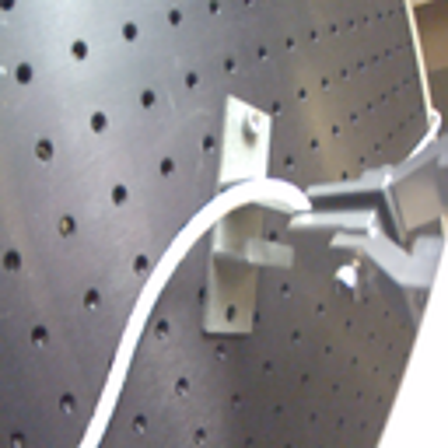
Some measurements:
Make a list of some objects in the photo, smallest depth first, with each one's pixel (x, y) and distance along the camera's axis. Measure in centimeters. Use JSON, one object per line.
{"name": "metal bracket", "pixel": [239, 246], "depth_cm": 18.0}
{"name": "silver screw", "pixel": [253, 124], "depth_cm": 18.3}

